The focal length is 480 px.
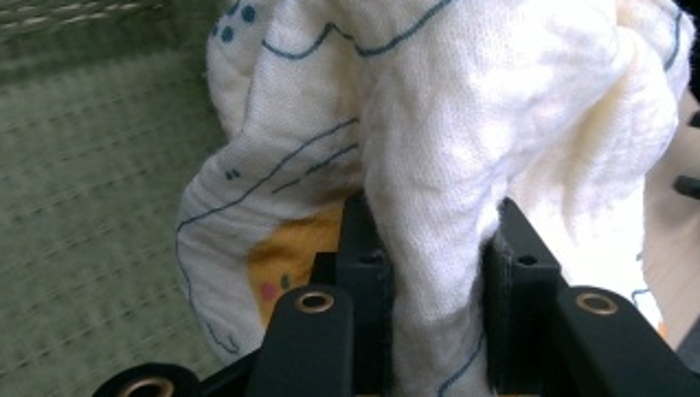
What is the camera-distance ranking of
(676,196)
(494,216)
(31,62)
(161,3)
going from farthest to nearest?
(676,196), (161,3), (31,62), (494,216)

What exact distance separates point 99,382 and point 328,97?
0.25 meters

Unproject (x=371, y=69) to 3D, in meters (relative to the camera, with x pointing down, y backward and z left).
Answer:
(-0.023, -0.083, -0.004)

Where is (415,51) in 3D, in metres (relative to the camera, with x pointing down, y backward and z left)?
(-0.024, -0.077, -0.011)

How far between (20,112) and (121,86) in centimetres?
5.8

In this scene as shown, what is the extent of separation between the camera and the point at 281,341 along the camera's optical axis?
0.06 metres

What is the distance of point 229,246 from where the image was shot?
122mm

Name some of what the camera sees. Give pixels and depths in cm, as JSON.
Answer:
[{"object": "cloth", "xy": [433, 141], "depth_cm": 7.7}]

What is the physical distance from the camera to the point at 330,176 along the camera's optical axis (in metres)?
0.10

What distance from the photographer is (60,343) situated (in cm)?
26.8

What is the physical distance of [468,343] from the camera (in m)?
0.08

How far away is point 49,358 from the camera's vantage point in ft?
0.87

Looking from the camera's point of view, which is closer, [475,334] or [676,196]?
[475,334]

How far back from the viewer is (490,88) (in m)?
0.07

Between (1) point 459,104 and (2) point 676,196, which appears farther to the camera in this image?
(2) point 676,196

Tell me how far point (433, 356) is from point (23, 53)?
13.31 inches

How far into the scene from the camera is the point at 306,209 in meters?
0.11

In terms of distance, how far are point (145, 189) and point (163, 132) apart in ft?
0.14
